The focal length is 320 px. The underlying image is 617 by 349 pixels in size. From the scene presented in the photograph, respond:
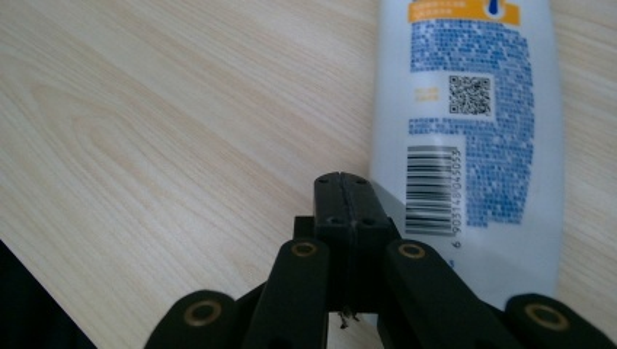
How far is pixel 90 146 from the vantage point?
160 millimetres

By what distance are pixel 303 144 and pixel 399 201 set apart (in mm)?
49

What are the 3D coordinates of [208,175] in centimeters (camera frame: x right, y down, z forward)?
(-4.5, 0.0, 14.4)

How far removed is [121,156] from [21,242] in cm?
6.7

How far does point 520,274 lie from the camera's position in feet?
0.311

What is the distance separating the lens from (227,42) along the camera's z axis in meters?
0.157

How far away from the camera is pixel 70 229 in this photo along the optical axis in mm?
153

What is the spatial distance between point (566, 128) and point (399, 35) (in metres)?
0.072

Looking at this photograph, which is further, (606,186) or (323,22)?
(323,22)

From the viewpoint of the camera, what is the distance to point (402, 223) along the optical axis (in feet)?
0.352

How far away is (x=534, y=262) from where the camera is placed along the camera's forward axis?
4.00 inches

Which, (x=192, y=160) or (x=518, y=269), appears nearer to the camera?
(x=518, y=269)

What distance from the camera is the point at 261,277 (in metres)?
0.130

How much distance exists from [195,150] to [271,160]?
38mm

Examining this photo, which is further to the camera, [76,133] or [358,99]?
[76,133]

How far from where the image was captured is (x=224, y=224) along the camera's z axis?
0.451ft

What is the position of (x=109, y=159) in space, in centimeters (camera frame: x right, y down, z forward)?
(-9.8, -0.7, 15.6)
